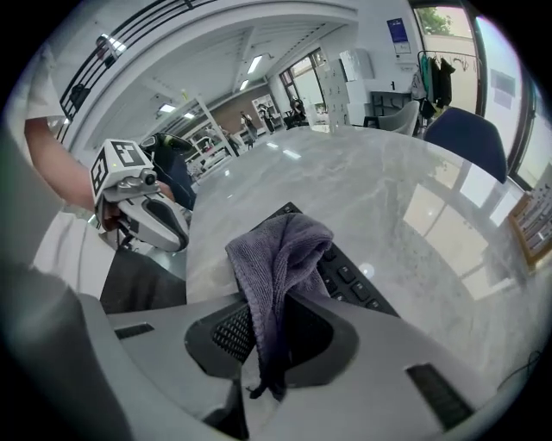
Need depth of the keyboard at 349,276 from the camera. In centimeters, please. Just the number.
Answer:
10.6
Compare the depth of the cloth at 279,267 and the spot at pixel 247,132. Which is farther?
Answer:
spot at pixel 247,132
Please tell me the depth of the spot at pixel 214,325 as seen from the camera. In centimeters, please. Just the number.
Answer:
5.1
If I'm looking through this camera, how far away is the spot at pixel 251,239, in centimeters? Just the number.
Answer:
10.2
What's farther from the viewpoint: the spot at pixel 305,295 or the spot at pixel 213,282?
Answer:
spot at pixel 213,282
Find the distance between the spot at pixel 219,143 and the camera. In centimeters, please. Just the number.
Answer:
196.5
Depth estimate for the spot at pixel 266,106, please. In centimeters, please. Just the number.
Answer:
396.9
